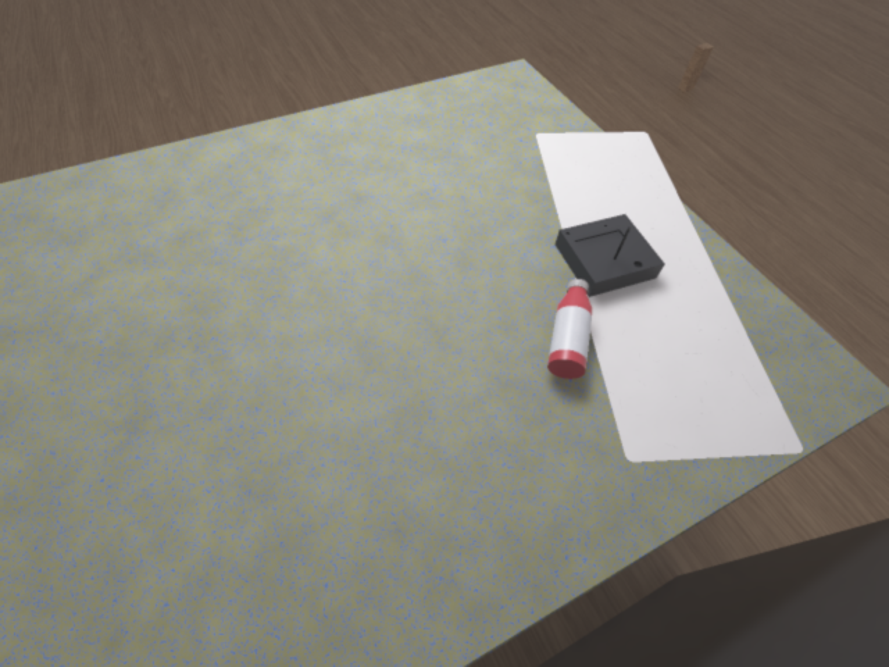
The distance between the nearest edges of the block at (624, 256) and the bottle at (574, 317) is 0.8 centimeters.
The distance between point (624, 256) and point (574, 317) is 16.2 centimeters.
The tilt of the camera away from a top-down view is 33°.
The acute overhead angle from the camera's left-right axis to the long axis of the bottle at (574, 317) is 75°.
